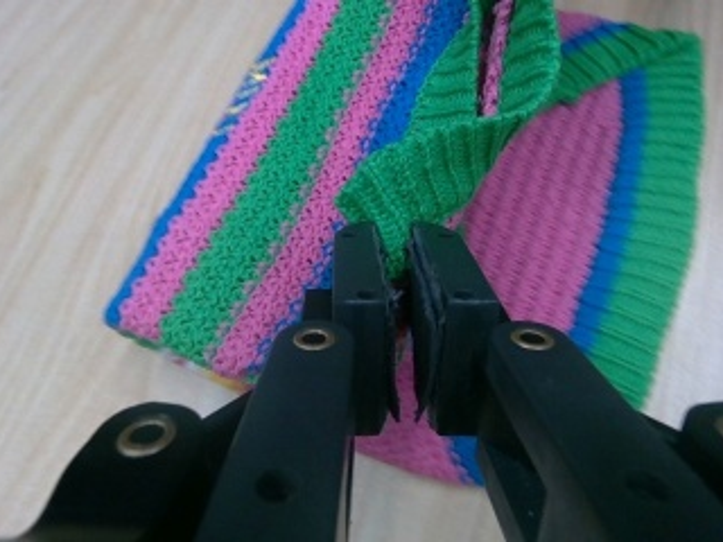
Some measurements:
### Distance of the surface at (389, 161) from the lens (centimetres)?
about 9.7 centimetres

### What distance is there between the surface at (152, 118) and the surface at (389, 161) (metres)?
about 0.159 metres

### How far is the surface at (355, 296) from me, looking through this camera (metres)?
about 0.073 metres

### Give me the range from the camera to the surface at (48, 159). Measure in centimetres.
about 21.7 centimetres

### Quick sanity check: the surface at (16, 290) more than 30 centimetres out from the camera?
no

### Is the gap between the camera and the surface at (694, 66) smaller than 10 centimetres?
no

